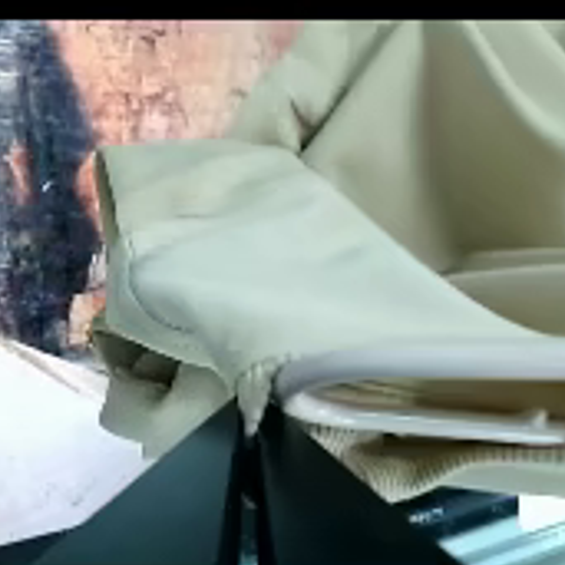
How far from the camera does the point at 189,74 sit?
1.202 feet

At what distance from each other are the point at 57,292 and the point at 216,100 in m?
0.116

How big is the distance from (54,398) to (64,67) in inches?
5.72

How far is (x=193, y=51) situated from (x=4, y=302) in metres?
0.143

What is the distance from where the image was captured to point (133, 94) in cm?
35.5

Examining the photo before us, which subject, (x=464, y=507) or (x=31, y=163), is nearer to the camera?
(x=31, y=163)

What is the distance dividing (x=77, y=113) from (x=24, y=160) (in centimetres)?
3.1

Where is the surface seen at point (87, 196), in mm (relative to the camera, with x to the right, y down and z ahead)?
(-86, -38, 347)

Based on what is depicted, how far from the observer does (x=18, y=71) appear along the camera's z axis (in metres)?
0.330

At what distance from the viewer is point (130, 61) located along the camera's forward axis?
13.91 inches

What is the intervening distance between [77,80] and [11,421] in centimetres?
15.2

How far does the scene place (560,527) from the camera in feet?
1.667

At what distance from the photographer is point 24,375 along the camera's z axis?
0.342 m

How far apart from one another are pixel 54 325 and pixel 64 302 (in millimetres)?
11

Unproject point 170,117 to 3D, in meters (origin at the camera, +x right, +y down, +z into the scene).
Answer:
(-0.051, -0.076, 0.363)

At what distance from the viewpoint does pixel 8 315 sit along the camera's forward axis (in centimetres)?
33.6

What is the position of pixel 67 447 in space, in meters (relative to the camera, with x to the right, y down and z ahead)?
(-0.098, 0.076, 0.356)

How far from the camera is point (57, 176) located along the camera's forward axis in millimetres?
341

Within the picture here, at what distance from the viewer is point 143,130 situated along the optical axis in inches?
14.10

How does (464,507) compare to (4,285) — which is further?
(464,507)
